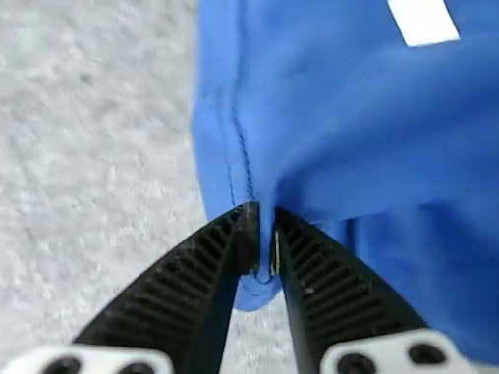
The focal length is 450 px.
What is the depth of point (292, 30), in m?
0.16
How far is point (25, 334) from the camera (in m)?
0.23
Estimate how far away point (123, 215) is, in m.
0.20
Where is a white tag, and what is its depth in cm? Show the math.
Position in the image: (422, 14)
Edge pixels: (399, 28), (446, 7)
Apparent size = √((446 - 399)² + (28 - 7)²) = 51 px
Physical size ≈ 1.7 cm
Distance = focal length × physical size / apparent size = 450 × 1.7 / 51 = 15.0 cm
